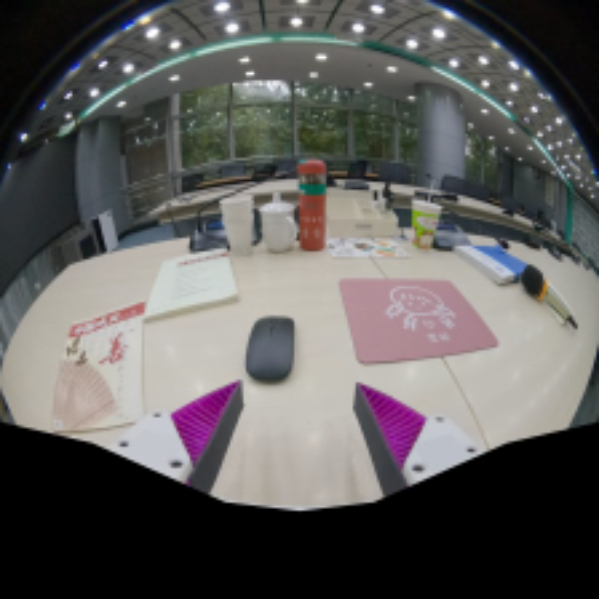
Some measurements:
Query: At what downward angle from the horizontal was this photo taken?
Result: 34°
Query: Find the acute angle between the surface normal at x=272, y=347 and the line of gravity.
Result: 2°
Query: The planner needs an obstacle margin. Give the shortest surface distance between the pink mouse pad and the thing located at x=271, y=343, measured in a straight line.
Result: 8.2 centimeters
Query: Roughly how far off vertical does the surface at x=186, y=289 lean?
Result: 90°
